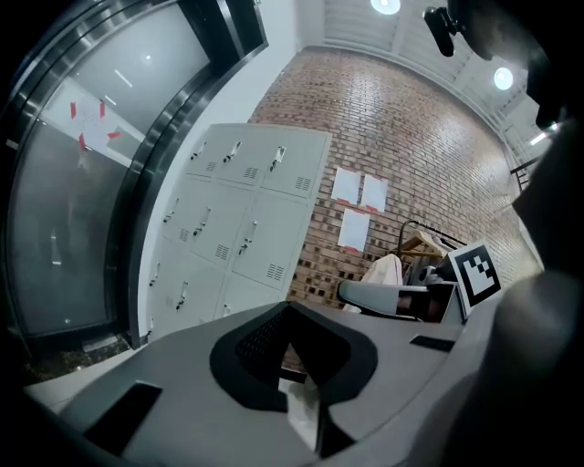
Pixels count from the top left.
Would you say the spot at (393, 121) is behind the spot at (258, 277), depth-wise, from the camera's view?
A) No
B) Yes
B
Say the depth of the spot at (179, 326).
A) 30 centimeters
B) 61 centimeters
B
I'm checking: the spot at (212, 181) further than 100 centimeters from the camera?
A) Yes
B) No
B
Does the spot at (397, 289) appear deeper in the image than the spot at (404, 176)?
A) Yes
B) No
B
